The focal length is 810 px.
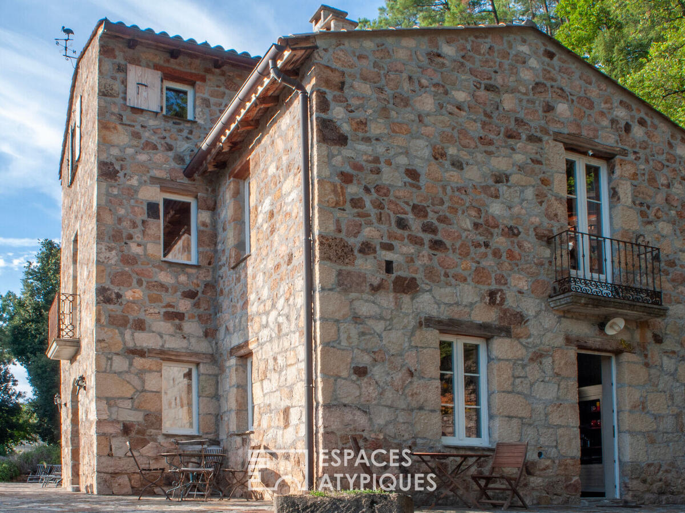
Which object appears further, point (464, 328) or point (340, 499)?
point (464, 328)

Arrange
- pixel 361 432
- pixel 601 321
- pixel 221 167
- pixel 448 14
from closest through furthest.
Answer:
pixel 361 432, pixel 601 321, pixel 221 167, pixel 448 14

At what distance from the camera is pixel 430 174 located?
30.5 feet

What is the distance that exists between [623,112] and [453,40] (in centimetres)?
273

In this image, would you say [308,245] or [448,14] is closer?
[308,245]

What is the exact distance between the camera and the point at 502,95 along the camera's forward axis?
9.99 metres

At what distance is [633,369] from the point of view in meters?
9.93

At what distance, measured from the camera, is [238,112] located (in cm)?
1023

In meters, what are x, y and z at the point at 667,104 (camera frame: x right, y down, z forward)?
(6.14, -2.88, 15.38)

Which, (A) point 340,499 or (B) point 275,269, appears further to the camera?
(B) point 275,269

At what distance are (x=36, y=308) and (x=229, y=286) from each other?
14646 mm

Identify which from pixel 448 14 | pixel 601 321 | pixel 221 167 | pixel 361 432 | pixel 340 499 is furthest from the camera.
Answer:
pixel 448 14

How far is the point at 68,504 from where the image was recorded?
27.9ft

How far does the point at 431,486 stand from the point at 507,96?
4.79m

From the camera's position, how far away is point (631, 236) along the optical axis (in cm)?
1041

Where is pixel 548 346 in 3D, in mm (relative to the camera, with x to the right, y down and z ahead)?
(2399, 1045, 9445)

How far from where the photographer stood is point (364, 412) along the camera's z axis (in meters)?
8.27

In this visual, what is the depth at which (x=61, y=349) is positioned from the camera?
12633mm

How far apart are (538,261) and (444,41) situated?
2.89m

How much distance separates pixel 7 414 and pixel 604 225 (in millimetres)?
20957

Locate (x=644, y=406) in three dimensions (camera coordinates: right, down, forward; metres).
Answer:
(3.67, 1.82, 9.88)

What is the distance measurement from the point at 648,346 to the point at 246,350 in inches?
200

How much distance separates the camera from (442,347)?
912cm
